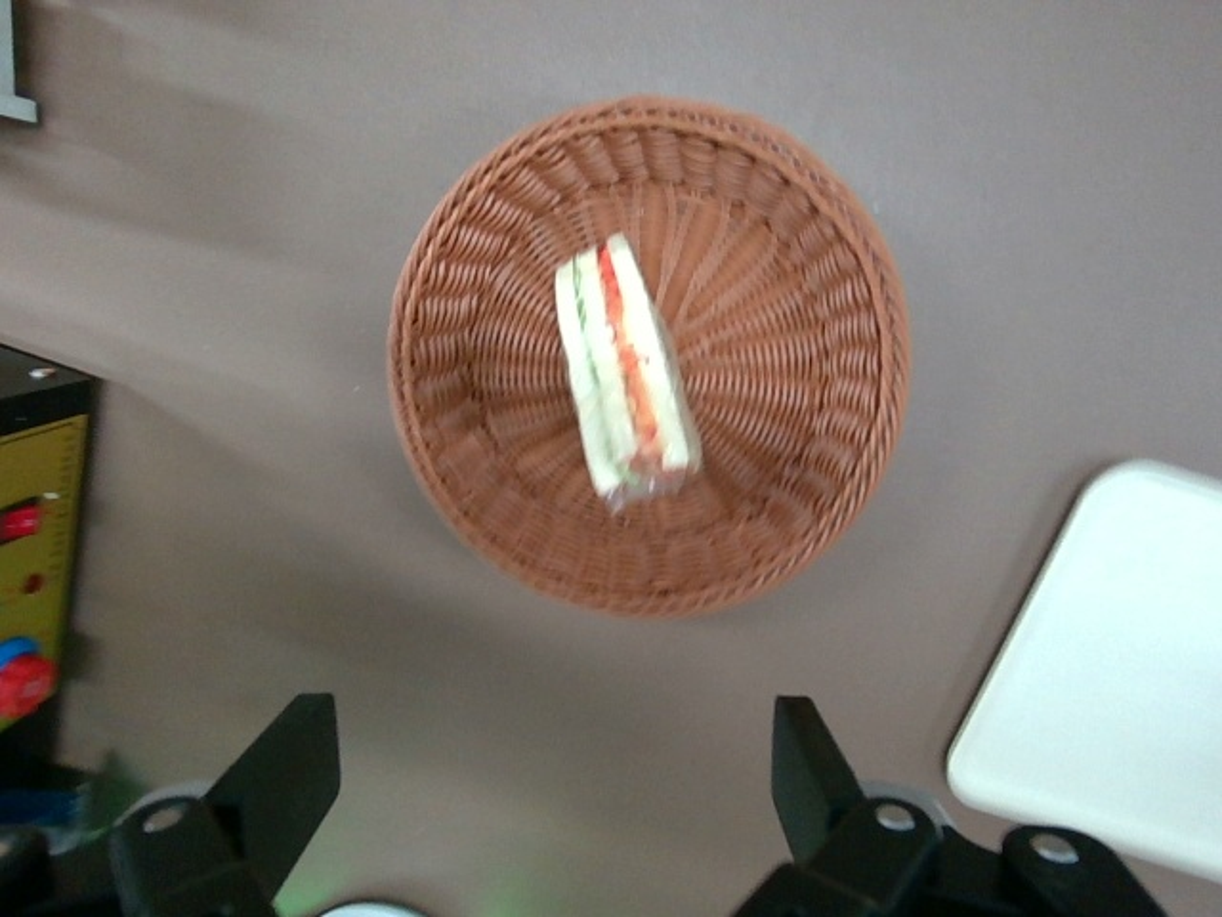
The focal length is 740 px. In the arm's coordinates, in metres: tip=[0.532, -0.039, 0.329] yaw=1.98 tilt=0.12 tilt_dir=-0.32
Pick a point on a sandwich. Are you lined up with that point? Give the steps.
Sandwich: pixel (623, 373)
Where the gripper would land: (622, 472)
Error right in the image ~ -0.002 m
Error up in the image ~ 0.043 m
Image right, in the arm's axes = (cos(yaw), sin(yaw)) = (cos(1.98), sin(1.98)) = (-0.398, 0.917)
Image up, in the arm's axes = (-sin(yaw), cos(yaw)) = (-0.917, -0.398)
Move = error right * image right + error up * image up = -0.002 * (-0.398, 0.917) + 0.043 * (-0.917, -0.398) = (-0.039, -0.019) m
Target = tip + move = (0.532, -0.039) + (-0.039, -0.019) = (0.493, -0.058) m
Length of the move = sqrt((-0.039)**2 + (-0.019)**2) = 0.043 m
Lined up (within 0.02 m)? 0.043 >= 0.02, so no
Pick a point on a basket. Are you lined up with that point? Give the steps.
Basket: pixel (821, 457)
Where the gripper would land: (622, 472)
Error right in the image ~ 0.114 m
Error up in the image ~ -0.017 m (measured parallel to the ground, though from here the point appears above the landing spot)
Image right, in the arm's axes = (cos(yaw), sin(yaw)) = (cos(1.98), sin(1.98)) = (-0.398, 0.917)
Image up, in the arm's axes = (-sin(yaw), cos(yaw)) = (-0.917, -0.398)
Move = error right * image right + error up * image up = 0.114 * (-0.398, 0.917) + (-0.017) * (-0.917, -0.398) = (-0.030, 0.111) m
Target = tip + move = (0.532, -0.039) + (-0.030, 0.111) = (0.502, 0.072) m
Length of the move = sqrt((-0.030)**2 + 0.111**2) = 0.115 m
Lined up (within 0.02 m)? 0.115 >= 0.02, so no
